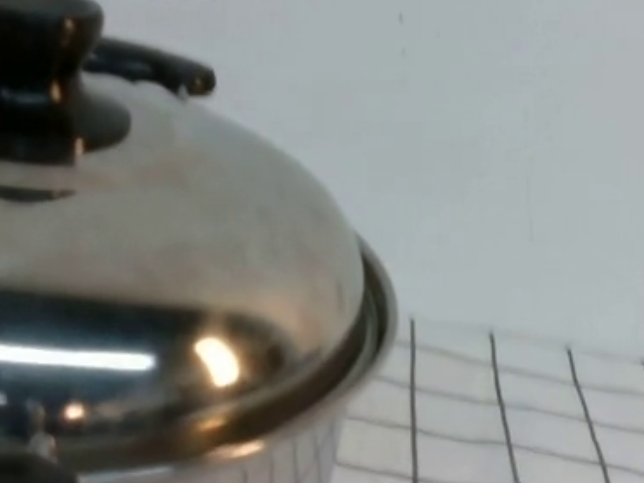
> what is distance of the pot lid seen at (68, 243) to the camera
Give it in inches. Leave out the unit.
10.0
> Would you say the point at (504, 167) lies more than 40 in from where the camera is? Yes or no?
No.
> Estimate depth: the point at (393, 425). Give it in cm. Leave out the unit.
49.8
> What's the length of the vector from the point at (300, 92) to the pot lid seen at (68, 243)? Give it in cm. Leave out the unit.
29.8
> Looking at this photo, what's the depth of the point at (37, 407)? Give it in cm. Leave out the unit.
22.6
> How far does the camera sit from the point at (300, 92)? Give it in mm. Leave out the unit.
538
